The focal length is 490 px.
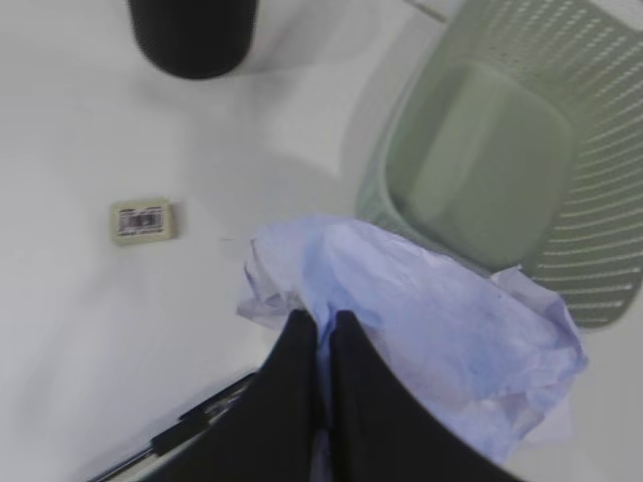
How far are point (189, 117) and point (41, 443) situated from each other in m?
0.20

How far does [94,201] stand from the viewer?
11.58 inches

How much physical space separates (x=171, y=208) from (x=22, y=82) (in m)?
0.12

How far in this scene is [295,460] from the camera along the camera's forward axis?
63mm

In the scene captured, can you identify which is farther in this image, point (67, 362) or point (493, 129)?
point (493, 129)

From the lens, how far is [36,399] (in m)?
0.26

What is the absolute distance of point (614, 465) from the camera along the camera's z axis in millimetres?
314

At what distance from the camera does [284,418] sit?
0.243 ft

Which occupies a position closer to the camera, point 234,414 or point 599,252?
point 234,414

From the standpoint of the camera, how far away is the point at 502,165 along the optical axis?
1.173ft

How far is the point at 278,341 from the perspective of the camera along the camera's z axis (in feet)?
0.33

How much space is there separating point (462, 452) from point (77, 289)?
264mm

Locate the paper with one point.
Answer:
(432,321)

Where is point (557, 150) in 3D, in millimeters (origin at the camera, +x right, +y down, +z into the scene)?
(174, -54, 371)

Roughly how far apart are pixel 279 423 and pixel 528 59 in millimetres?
358

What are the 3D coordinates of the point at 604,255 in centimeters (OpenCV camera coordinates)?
(16.2, 1.9, 28.8)

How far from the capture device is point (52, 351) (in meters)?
0.27

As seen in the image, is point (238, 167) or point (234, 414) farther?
point (238, 167)
